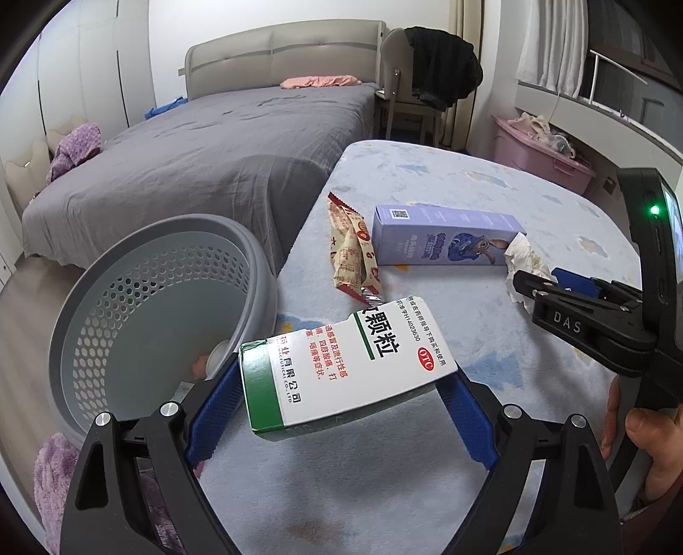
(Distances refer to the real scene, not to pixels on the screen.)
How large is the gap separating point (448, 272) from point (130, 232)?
59.8 centimetres

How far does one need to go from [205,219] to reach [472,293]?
0.276m

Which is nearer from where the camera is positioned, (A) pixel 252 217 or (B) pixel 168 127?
(A) pixel 252 217

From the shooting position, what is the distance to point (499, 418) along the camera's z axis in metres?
0.066

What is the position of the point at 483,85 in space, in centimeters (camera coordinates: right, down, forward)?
(98.7, -140.1, 123.0)

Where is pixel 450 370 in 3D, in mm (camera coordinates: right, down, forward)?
(41, 32, 89)

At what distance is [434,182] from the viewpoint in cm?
36.0

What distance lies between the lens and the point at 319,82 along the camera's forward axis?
1.507 metres

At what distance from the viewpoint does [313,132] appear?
0.430 metres

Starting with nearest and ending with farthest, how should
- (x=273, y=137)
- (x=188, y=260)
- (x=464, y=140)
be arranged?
1. (x=188, y=260)
2. (x=273, y=137)
3. (x=464, y=140)

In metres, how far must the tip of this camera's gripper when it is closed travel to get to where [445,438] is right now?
0.086

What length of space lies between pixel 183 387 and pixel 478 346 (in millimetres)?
432

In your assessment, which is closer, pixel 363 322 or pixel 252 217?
pixel 363 322

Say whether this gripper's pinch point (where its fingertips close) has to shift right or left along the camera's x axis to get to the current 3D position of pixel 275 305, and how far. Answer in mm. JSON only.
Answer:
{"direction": "left", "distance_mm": 49}

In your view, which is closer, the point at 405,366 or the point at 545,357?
the point at 405,366

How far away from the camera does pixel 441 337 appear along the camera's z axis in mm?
97

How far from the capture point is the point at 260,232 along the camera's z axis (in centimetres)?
37.5

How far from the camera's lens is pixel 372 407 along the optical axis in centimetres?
8.7

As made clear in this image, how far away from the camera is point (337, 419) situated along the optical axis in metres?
0.085

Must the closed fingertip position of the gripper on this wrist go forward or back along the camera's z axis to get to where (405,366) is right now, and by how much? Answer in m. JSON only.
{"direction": "back", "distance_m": 0.040}

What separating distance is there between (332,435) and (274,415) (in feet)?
0.240

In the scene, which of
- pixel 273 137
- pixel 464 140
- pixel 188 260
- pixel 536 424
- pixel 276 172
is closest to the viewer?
pixel 536 424

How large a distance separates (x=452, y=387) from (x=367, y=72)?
2290mm

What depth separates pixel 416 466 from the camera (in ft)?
0.396

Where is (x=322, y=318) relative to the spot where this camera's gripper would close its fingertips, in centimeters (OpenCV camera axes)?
(-1.5, -1.1, 6.3)

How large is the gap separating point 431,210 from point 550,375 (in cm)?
17.8

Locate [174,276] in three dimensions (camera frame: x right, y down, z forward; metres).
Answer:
(-0.223, -0.012, 0.298)
